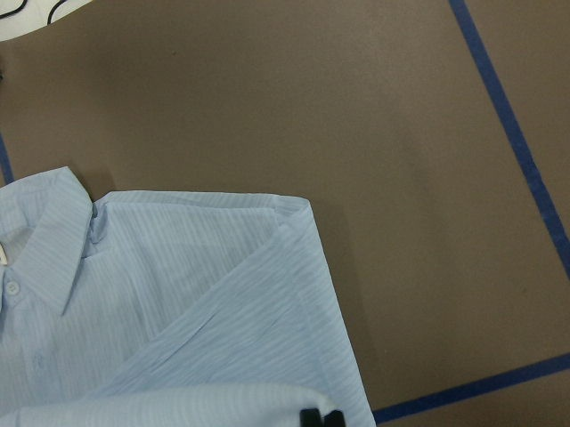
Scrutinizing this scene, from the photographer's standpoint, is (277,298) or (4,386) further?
(4,386)

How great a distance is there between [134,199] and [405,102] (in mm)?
227

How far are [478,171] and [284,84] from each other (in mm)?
157

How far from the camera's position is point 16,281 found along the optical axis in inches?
14.13

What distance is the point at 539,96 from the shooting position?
28.3 cm

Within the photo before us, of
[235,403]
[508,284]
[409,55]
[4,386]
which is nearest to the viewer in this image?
[235,403]

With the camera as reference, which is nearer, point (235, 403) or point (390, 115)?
point (235, 403)

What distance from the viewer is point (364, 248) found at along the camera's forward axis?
303mm

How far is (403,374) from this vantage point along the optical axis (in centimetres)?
29.3

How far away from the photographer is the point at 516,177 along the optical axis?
0.932 ft

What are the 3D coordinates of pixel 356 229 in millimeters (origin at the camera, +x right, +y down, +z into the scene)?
(52, 13, 304)

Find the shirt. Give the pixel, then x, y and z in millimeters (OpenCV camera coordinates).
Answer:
[178, 310], at (-86, 79, 328)

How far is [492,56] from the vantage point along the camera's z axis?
0.953 feet

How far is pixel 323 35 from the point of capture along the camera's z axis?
1.037 ft

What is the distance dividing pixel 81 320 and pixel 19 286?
0.222 ft

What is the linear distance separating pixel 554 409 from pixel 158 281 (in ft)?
0.979

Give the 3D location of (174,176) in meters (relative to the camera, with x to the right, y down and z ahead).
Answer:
(-0.091, -0.029, 0.336)

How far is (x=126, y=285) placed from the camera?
0.338 m
